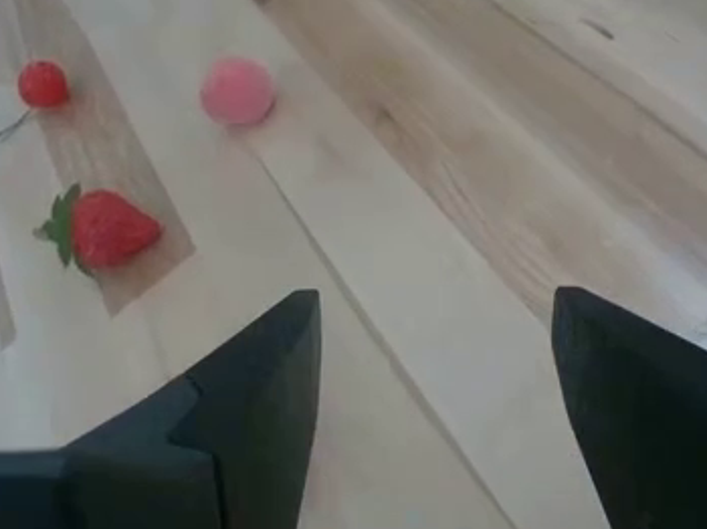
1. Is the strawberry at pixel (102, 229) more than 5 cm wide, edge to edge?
No.
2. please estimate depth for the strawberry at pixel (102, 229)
270 mm.
